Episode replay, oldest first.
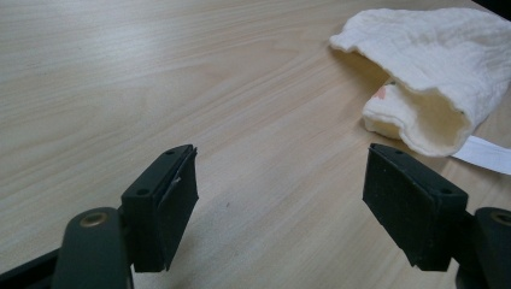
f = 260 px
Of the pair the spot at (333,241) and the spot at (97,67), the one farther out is the spot at (97,67).
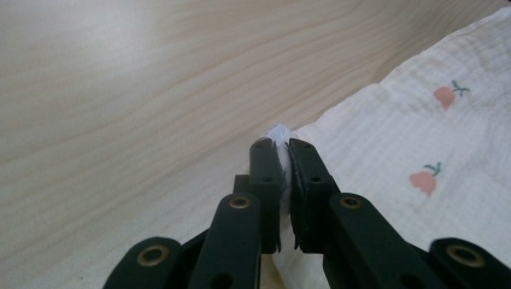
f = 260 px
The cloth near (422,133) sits 6.5 inches from the camera.
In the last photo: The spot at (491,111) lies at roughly 7.5 inches from the camera.
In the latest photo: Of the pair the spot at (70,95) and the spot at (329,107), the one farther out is the spot at (329,107).
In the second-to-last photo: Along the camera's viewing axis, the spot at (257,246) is 4.9 inches out.
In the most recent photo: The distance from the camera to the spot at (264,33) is 7.6 inches.
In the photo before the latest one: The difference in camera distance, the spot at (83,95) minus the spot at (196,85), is -1.0 inches.
